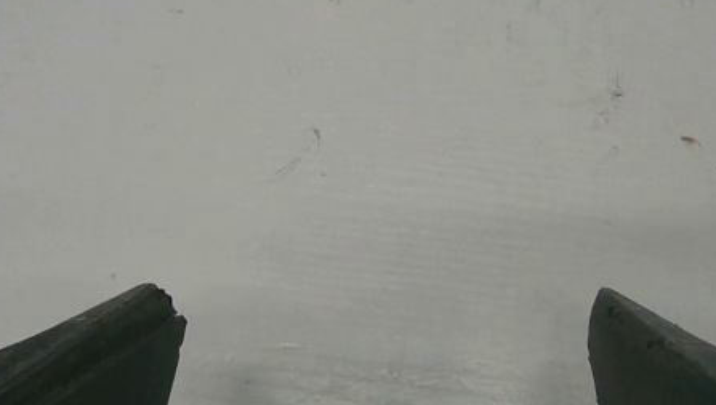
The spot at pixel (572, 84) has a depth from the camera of 222 mm.
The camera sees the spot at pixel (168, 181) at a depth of 216 mm.
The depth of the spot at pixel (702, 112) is 213 mm.
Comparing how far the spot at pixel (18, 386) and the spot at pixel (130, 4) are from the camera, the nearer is the spot at pixel (18, 386).
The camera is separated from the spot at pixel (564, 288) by 190 mm.
